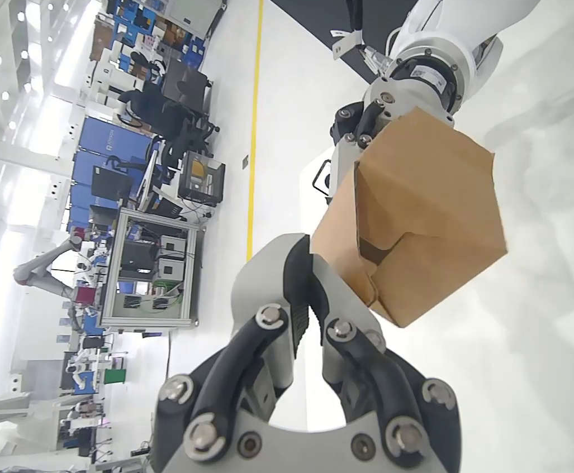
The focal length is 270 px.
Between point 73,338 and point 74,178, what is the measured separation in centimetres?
371.8

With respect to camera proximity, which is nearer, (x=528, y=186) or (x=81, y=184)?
(x=528, y=186)

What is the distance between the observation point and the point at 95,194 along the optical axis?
2.902 metres

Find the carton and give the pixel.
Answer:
[431,196]

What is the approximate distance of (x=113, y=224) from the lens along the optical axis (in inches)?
133.68

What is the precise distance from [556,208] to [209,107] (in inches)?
182.88

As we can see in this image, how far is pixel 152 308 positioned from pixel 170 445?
3174mm

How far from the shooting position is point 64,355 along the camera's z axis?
5997 mm

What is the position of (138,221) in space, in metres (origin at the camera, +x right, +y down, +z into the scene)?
(-1.712, -0.166, 3.180)

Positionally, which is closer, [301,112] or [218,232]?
[301,112]

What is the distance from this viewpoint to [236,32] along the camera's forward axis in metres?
3.898

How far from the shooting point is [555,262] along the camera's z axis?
10.56 inches

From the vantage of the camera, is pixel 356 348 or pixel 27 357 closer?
pixel 356 348

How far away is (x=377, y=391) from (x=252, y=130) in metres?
2.906

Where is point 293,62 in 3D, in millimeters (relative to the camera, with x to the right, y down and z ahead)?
(53, -1467, 2326)

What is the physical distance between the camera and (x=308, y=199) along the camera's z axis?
2.213 feet

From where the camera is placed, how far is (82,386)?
19.906 feet

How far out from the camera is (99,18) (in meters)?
6.074
